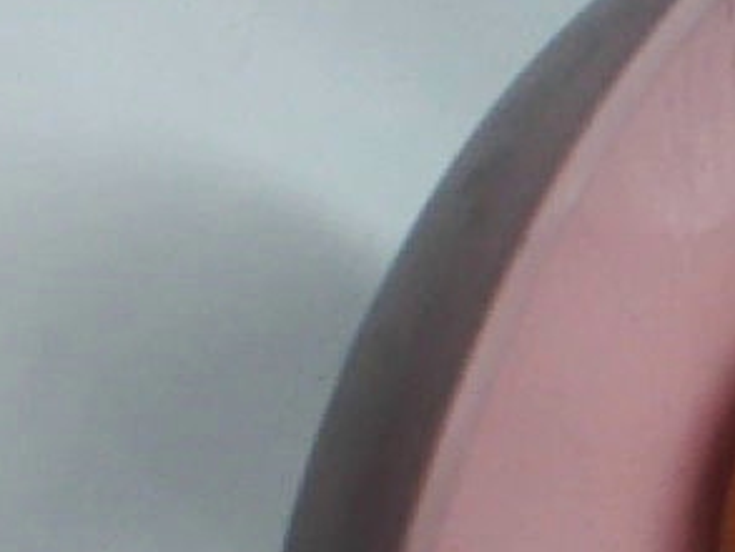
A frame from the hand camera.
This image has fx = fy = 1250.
Point (43, 357) is how far from the camera? No need to be exact. Write numbers in words.
Answer:
two hundred sixty millimetres
Point (721, 445) is how far from the camera? No need to be exact. Write numbers in words.
Answer:
one hundred fifty-nine millimetres
Point (635, 390) is how far from the camera? No need to be exact. Write numbers in words.
Answer:
one hundred forty-nine millimetres
Point (447, 289) is how far from the camera? No need to be exact. Write numbers in words.
Answer:
one hundred three millimetres
Point (244, 154) is how far from the camera? No need to be exact. Write numbers in words.
Answer:
two hundred ninety-four millimetres
